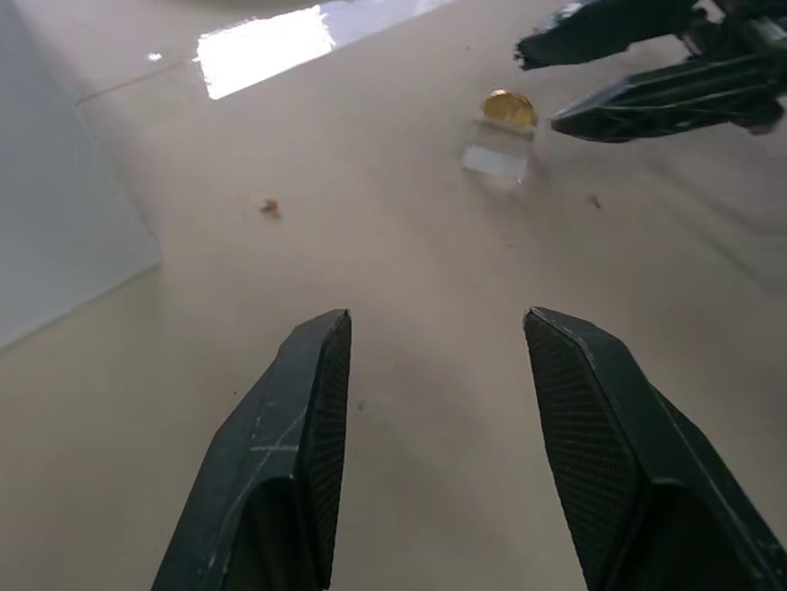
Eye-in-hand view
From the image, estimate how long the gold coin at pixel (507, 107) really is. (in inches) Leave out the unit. 1.1
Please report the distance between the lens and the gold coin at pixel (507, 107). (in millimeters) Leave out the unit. 245
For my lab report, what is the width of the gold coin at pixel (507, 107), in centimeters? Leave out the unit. 1.5
